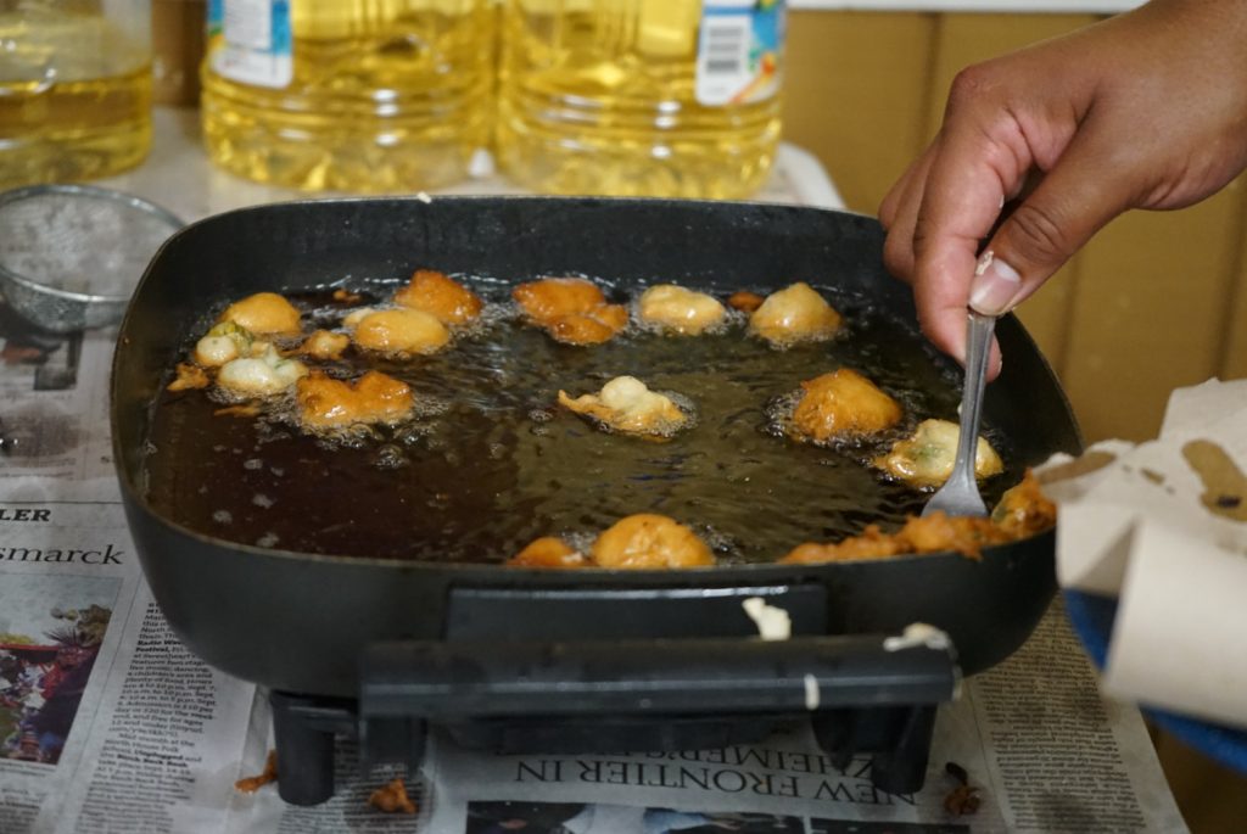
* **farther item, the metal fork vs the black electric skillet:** metal fork
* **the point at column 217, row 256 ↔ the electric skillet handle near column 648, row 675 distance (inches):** 13.8
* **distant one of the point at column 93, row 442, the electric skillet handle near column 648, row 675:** point at column 93, row 442
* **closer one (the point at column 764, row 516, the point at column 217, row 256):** point at column 764, row 516
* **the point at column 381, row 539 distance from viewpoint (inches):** 29.1
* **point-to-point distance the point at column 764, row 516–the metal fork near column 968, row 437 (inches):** 2.9
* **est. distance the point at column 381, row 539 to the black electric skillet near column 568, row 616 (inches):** 4.3
